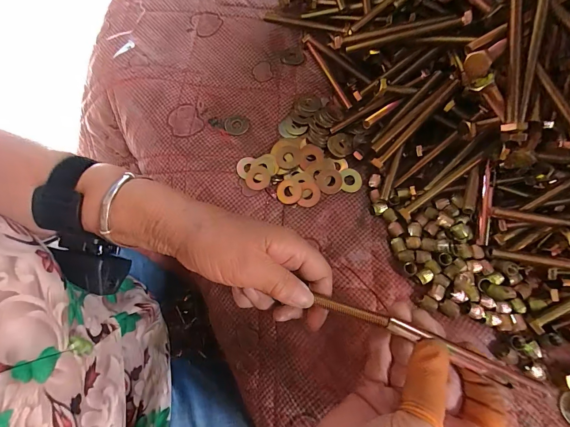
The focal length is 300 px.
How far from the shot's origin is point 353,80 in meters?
0.327

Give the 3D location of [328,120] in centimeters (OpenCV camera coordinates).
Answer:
(4.6, -9.7, 31.3)

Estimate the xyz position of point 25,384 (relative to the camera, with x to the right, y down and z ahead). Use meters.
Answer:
(-0.142, 0.094, 0.164)

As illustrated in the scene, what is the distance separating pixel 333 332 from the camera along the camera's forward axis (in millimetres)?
240

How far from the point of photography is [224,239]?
0.194 m

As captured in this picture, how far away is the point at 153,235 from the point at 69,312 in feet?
0.270

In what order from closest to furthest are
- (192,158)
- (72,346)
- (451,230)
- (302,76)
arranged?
1. (72,346)
2. (451,230)
3. (192,158)
4. (302,76)

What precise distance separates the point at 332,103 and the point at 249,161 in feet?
0.373

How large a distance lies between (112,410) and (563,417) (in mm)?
332

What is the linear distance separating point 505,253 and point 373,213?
0.380 ft

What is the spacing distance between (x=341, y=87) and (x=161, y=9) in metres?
0.236

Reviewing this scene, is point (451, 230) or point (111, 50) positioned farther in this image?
point (111, 50)

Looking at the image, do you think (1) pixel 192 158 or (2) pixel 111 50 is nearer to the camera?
(1) pixel 192 158

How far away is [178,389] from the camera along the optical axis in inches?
13.38

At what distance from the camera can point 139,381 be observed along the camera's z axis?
27.4cm

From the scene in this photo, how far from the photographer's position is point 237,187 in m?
0.289

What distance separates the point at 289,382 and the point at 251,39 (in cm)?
36.1

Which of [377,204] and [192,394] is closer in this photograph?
[377,204]

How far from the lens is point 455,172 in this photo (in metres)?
0.272

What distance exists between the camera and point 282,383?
0.832 feet

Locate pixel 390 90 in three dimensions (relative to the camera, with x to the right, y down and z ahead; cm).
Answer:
(10.1, -11.8, 28.6)

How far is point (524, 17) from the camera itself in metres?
0.222

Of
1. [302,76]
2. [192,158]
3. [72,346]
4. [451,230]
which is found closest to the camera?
[72,346]
